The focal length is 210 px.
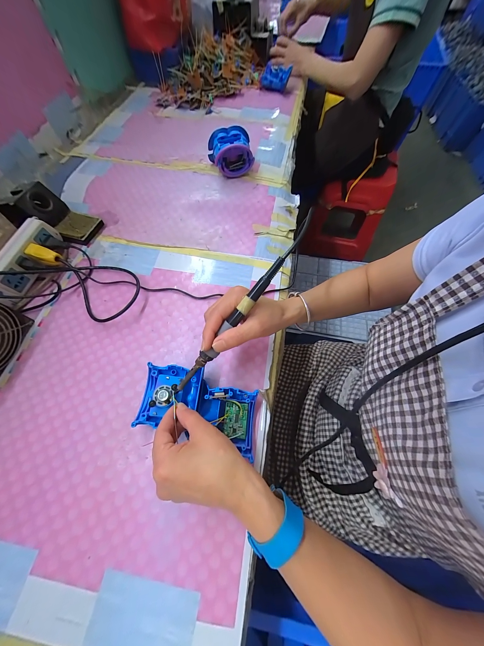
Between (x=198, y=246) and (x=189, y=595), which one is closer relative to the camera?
(x=189, y=595)

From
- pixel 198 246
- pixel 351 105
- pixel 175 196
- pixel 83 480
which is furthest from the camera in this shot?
pixel 351 105

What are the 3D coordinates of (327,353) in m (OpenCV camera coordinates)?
(0.196, 0.071, 0.492)

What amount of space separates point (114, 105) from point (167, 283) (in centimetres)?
69.8

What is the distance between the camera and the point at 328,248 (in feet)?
3.79

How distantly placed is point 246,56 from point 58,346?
109.9 cm

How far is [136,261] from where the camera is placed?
1.365ft

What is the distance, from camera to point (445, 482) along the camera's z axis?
0.14 meters

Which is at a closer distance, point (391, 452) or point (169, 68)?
point (391, 452)

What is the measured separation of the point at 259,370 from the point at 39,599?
34.8 centimetres

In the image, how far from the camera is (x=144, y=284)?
394mm

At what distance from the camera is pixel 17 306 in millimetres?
373

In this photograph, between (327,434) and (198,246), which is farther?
(198,246)

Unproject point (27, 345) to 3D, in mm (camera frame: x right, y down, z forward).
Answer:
(-353, 37, 352)

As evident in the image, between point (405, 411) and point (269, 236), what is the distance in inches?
14.93

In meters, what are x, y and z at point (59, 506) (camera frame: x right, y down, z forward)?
(-0.225, 0.226, 0.264)

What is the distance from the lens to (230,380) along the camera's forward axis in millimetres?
324

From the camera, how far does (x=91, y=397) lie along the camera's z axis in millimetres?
318

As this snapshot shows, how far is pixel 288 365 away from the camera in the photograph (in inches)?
20.26

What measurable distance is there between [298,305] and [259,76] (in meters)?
0.92

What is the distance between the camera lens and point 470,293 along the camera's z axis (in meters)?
0.18

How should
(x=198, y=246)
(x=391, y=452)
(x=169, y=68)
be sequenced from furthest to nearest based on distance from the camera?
(x=169, y=68)
(x=198, y=246)
(x=391, y=452)

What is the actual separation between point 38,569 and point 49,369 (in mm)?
236
